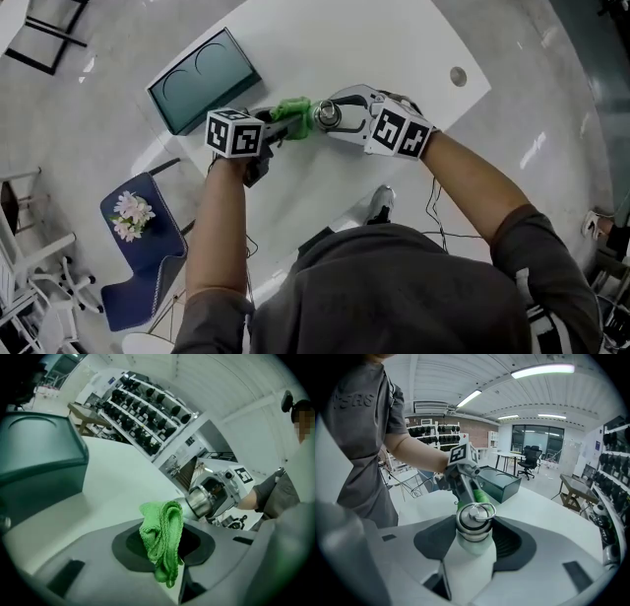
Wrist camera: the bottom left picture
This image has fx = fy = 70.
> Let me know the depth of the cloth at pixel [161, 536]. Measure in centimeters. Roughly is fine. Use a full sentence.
The cloth at pixel [161, 536] has a depth from the camera of 7 cm.
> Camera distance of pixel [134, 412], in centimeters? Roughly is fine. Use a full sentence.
Relative to the camera, pixel [134, 412] sits at a depth of 133 cm.
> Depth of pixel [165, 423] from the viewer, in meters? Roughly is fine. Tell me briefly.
Measured from the camera, pixel [165, 423] is 1.24 m away.
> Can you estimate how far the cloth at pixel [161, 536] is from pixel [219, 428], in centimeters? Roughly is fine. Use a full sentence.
distance from pixel [219, 428] to the cloth at pixel [161, 536] is roughly 278 cm
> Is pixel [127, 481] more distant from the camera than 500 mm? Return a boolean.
False
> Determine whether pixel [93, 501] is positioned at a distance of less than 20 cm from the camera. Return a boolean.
True
